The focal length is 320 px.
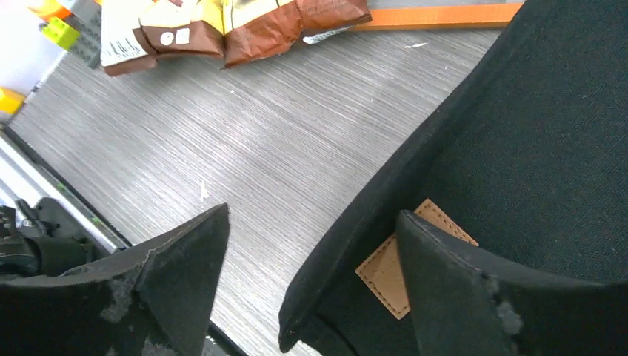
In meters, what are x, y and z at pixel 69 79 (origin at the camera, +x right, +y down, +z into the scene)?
(-0.353, -0.142, 0.453)

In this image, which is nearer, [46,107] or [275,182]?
[275,182]

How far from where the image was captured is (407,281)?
130mm

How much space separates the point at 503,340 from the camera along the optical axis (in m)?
0.065

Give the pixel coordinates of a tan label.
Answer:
[384, 274]

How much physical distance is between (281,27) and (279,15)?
0.011 m

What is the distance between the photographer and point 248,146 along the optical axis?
373 mm

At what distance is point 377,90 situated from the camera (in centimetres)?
35.3

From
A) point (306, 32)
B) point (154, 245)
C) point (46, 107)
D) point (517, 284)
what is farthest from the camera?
point (46, 107)

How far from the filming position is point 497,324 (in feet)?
0.217

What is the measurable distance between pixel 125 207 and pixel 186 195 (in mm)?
84

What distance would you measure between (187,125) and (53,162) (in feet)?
0.671

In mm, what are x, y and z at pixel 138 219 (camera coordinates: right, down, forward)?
(-215, 49, 384)

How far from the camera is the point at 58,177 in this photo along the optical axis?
423 mm

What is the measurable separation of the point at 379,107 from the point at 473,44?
0.392 feet

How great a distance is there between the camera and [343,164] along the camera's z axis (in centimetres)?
34.5

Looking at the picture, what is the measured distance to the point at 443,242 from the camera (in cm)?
10.0
